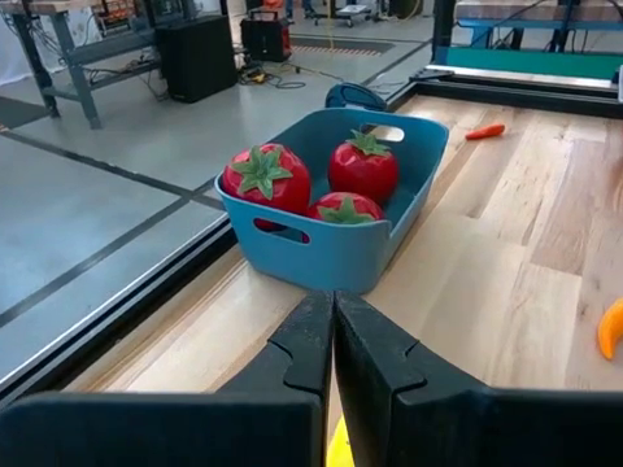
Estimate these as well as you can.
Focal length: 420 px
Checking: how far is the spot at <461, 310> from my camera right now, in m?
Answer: 0.31 m
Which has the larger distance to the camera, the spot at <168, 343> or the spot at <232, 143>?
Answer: the spot at <232, 143>
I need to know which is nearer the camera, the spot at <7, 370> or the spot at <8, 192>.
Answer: the spot at <7, 370>
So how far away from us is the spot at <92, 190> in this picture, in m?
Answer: 2.43 m
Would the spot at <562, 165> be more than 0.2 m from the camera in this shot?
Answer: yep
